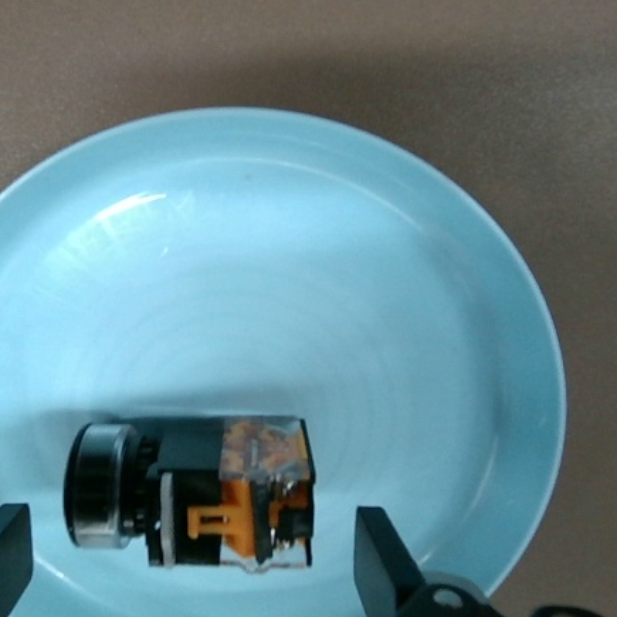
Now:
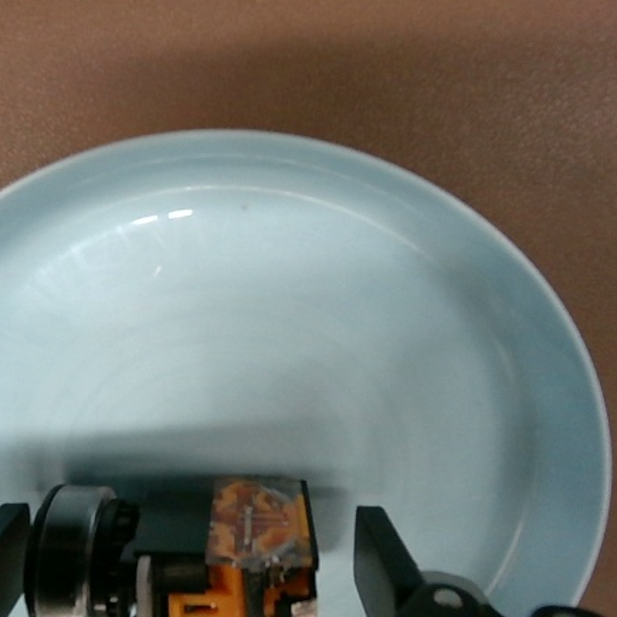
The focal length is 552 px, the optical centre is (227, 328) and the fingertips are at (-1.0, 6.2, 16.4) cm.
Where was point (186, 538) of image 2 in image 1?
[202, 456]
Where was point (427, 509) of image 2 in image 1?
[409, 451]
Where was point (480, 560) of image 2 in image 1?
[454, 500]
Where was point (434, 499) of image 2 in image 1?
[415, 442]
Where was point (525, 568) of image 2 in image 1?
[493, 504]
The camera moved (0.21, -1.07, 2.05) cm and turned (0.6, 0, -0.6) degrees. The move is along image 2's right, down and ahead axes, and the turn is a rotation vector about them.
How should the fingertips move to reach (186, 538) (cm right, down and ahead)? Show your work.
Same point in image 1: (202, 456)
Lens distortion: small
Corrected for the turn = (202, 456) rotated by (-0.6, 0, 0.6) degrees = (201, 462)
Parallax in y = 462 − 538 = -76 px
Pixels from centre = 462 − 328 = 134 px
Depth = (focal length × move down − pixels from centre × move ahead) ÷ parallax = (552 × (-1.07) − 134 × 2.05) ÷ (-76) = (-590.64 − 274.7) ÷ (-76) = -865.34 ÷ (-76) = 11.4 cm
Right of the camera = (x − centre x) × depth ÷ focal length = (186 − 227) × 11.4 ÷ 552 = -0.8 cm
Down from the camera = (y − centre y) × depth ÷ focal length = (538 − 328) × 11.4 ÷ 552 = 4.3 cm
From the fingertips = (right, down, depth) − fingertips = (-0.8, 4.3, 11.4) − (-1.0, 6.2, 16.4) = (0.2, -1.9, -5.0) cm
Would the fingertips close on that exact spot? no
